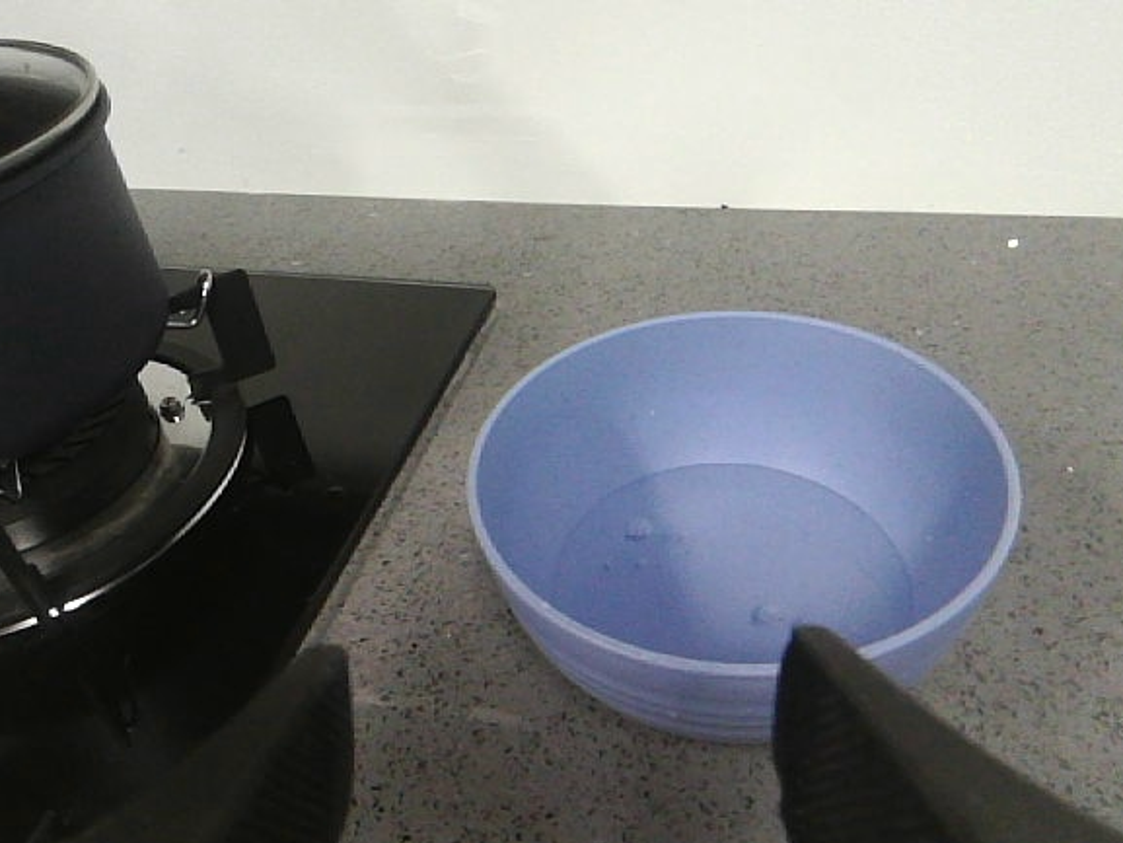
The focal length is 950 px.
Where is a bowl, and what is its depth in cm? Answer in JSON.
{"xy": [701, 485], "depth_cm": 33.6}
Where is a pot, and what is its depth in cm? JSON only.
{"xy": [51, 293], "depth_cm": 29.5}
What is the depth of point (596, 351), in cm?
31.5
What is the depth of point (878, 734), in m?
0.087
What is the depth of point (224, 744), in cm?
8.8
